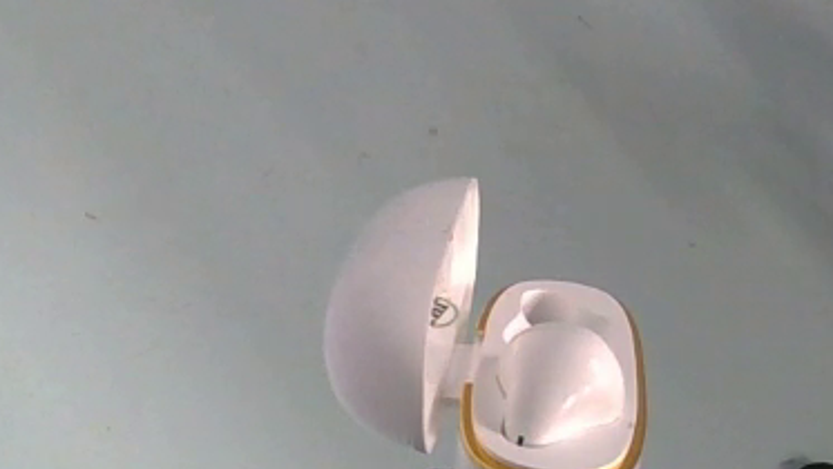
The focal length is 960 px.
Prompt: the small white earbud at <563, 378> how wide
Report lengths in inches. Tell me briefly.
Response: About 0.6 inches, judging by the image.

